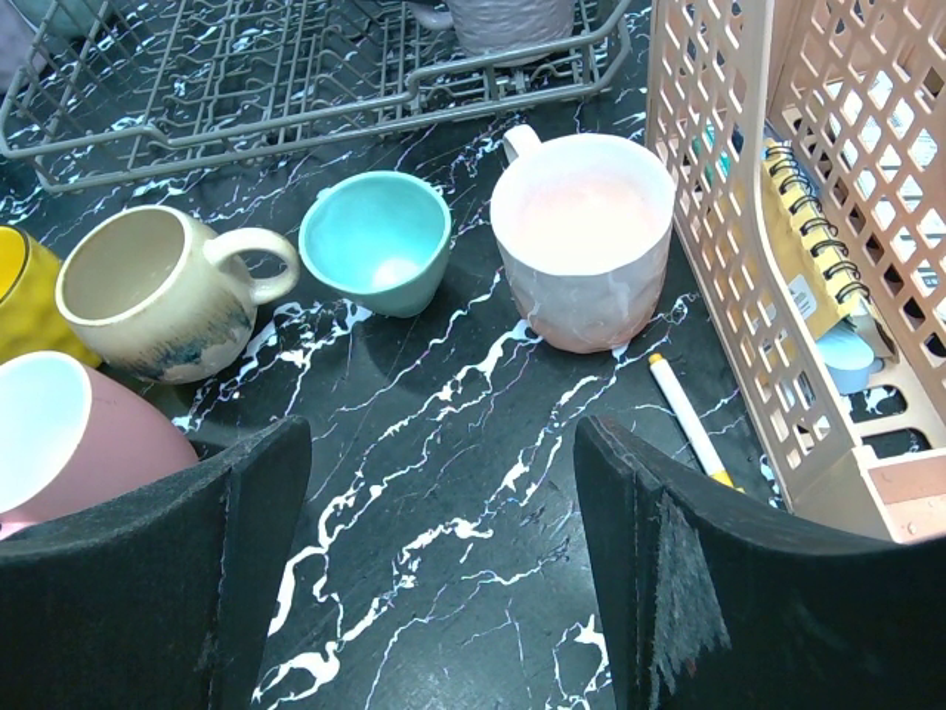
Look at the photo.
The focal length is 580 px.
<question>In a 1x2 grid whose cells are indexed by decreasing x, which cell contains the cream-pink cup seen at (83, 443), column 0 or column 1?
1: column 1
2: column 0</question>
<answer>1</answer>
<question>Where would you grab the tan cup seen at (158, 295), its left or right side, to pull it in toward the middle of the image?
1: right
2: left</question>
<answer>1</answer>
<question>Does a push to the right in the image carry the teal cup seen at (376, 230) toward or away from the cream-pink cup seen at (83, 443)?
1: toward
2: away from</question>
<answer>2</answer>
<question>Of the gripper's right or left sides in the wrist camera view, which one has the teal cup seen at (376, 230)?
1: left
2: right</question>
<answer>1</answer>
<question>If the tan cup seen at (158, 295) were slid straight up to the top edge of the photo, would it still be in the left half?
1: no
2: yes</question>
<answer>2</answer>
